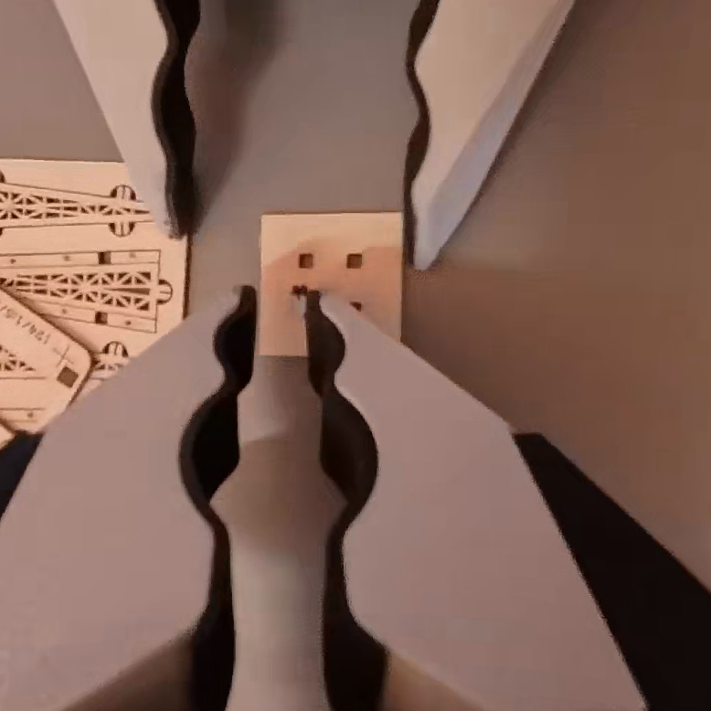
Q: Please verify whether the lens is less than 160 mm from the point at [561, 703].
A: Yes.
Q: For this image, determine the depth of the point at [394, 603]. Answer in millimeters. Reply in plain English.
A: Somewhere near 74 mm.
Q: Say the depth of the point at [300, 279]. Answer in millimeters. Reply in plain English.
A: 166 mm from the camera.
